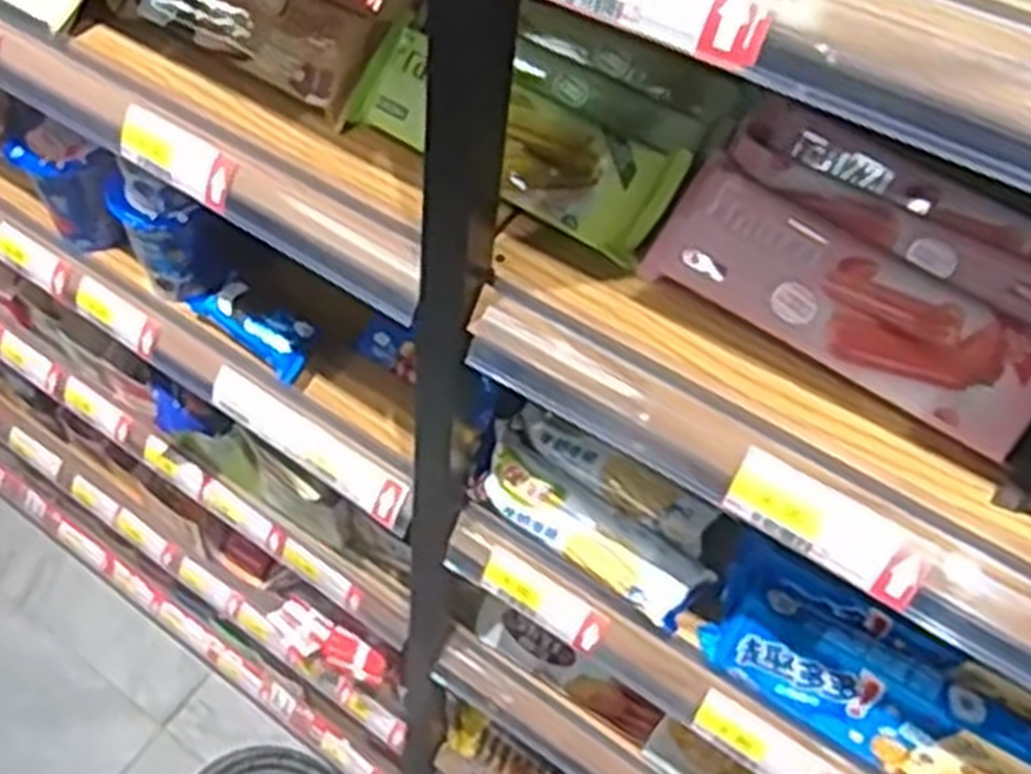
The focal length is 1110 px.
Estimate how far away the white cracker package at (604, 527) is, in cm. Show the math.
Edges: (491, 461), (689, 605)
True size: about 16.7 cm
Size in pixels = sqrt((689 - 491)^2 + (605 - 461)^2) = 245 px
Depth = focal length * true size / size in pixels = 1110 * 16.7 / 245 = 75.7 cm
